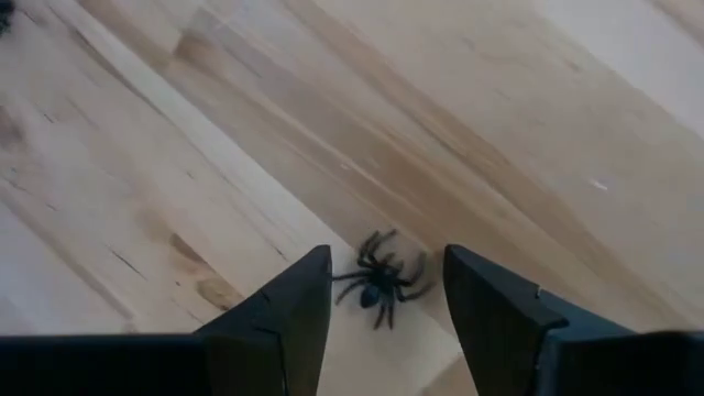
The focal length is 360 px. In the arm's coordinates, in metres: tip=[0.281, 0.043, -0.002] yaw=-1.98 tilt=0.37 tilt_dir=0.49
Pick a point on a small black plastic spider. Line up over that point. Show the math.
Small black plastic spider: at (378, 279)
Where the gripper would land: (398, 251)
Offset right in the picture ~ -0.006 m
Offset up in the picture ~ -0.010 m
Picture right, in the arm's axes = (cos(yaw), sin(yaw)) = (cos(-1.98), sin(-1.98)) = (-0.398, -0.917)
Picture up, in the arm's axes = (-sin(yaw), cos(yaw)) = (0.917, -0.398)
Move = offset right * picture right + offset up * picture up = -0.006 * (-0.398, -0.917) + (-0.010) * (0.917, -0.398) = (-0.007, 0.009) m
Target = tip + move = (0.281, 0.043) + (-0.007, 0.009) = (0.274, 0.052) m
Distance to move = sqrt((-0.007)**2 + 0.009**2) = 0.011 m
Lined up to begin with (within 0.02 m)? 0.011 < 0.02, so yes
